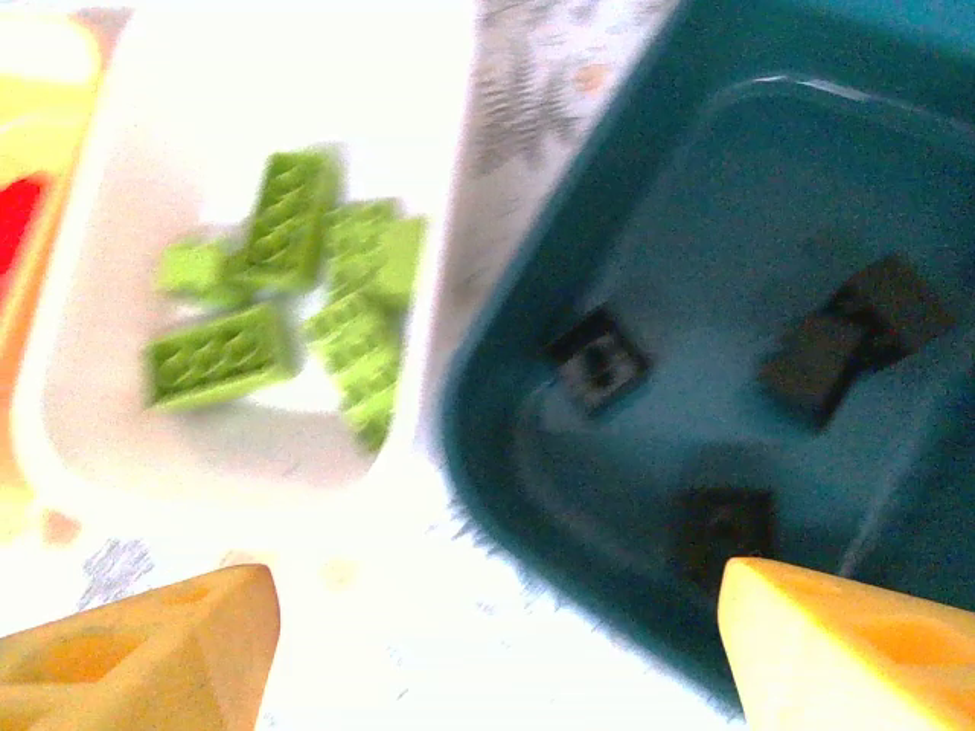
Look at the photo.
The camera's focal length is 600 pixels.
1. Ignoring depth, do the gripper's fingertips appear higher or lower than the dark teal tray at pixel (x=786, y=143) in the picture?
Lower.
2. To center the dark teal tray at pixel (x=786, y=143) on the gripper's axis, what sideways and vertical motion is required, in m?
Right: 0.126 m; up: 0.051 m.
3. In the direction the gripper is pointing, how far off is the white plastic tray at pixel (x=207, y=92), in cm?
~25.5 cm.
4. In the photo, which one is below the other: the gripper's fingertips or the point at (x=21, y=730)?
The point at (x=21, y=730).
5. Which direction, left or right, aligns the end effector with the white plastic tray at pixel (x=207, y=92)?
Left.
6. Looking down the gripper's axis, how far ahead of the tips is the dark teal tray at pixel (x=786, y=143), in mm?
~197 mm.
